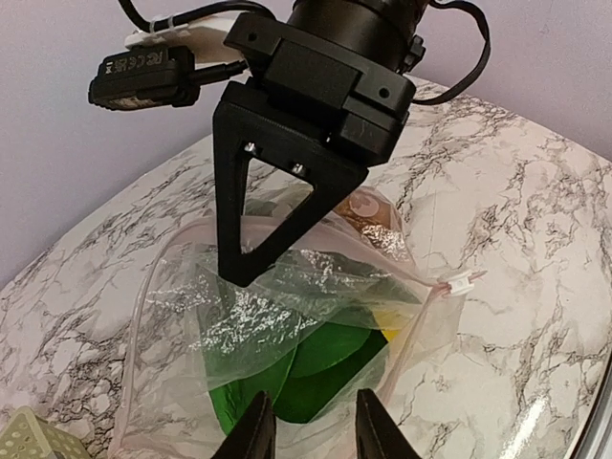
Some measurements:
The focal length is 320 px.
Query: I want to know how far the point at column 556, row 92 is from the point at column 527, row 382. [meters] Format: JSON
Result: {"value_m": 0.550}
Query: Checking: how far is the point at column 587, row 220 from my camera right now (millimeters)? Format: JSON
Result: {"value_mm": 340}
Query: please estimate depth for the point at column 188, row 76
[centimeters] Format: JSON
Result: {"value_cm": 12.8}
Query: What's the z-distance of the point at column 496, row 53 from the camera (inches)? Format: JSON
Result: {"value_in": 20.2}
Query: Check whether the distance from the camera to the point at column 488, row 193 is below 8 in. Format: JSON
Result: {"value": false}
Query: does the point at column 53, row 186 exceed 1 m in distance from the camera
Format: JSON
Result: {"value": false}
